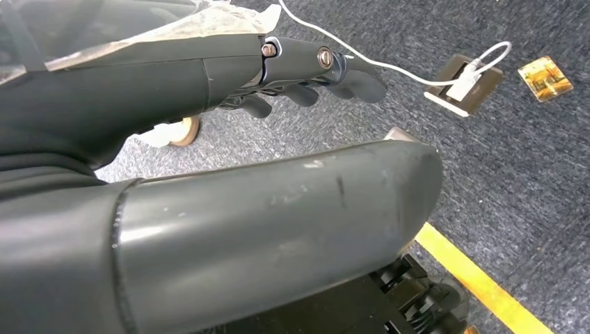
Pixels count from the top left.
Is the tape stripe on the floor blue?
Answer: No, it's yellow.
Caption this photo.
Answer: Dark robot hand above a carpeted floor
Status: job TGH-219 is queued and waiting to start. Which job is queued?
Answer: TGH-219
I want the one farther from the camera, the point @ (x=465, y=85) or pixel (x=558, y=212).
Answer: The point @ (x=465, y=85).
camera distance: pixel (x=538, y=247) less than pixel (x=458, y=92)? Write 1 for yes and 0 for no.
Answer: 1
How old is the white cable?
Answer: The photo doesn't show how old the cable is.
